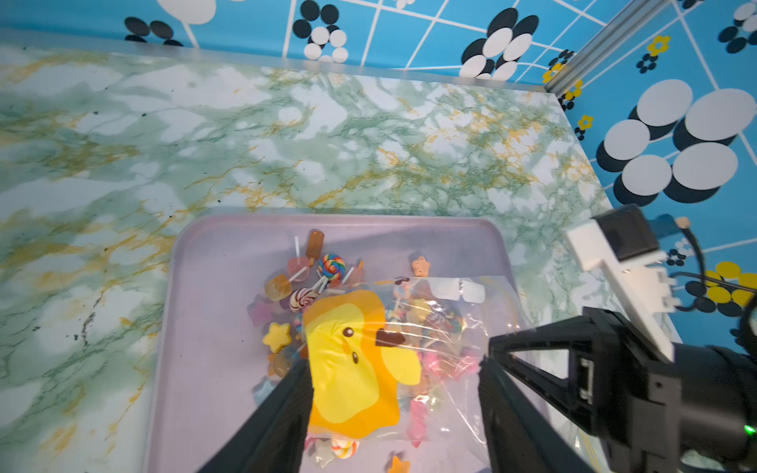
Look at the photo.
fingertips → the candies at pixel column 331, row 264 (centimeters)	20
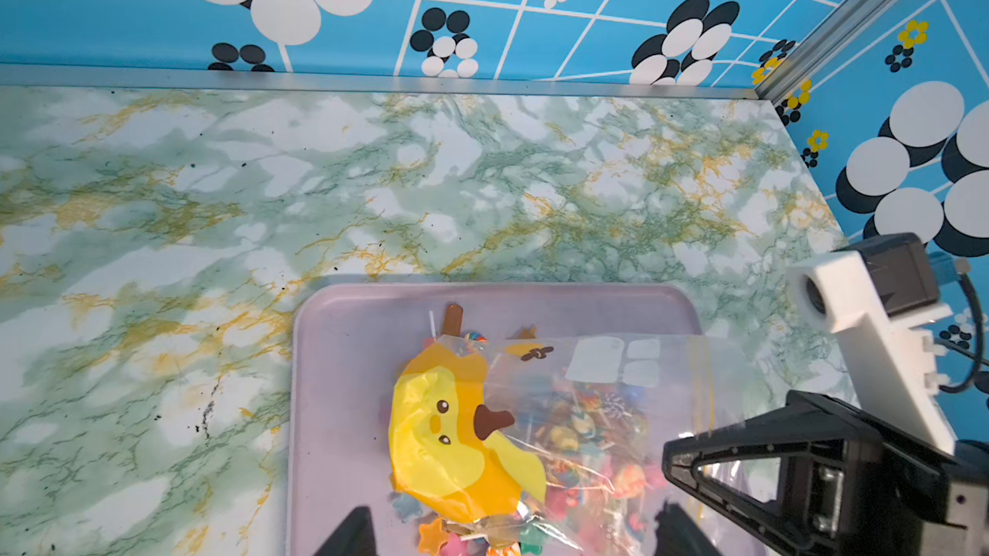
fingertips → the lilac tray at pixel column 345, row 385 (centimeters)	27
